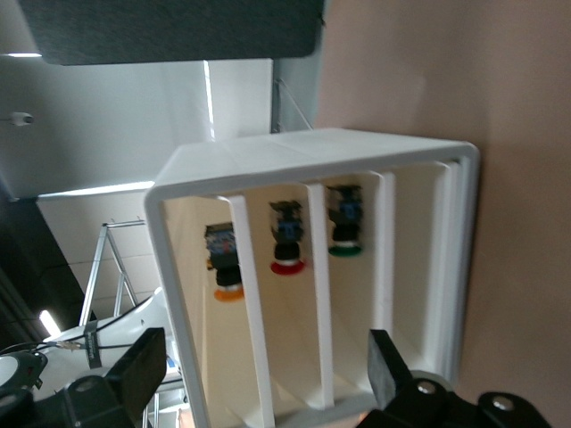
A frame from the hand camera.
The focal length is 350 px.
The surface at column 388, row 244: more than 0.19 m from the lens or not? Yes
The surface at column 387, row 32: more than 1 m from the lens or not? No
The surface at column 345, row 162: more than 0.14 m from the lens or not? Yes
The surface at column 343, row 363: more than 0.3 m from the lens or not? Yes
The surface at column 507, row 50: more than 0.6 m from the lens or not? No
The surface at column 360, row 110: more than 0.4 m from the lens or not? Yes
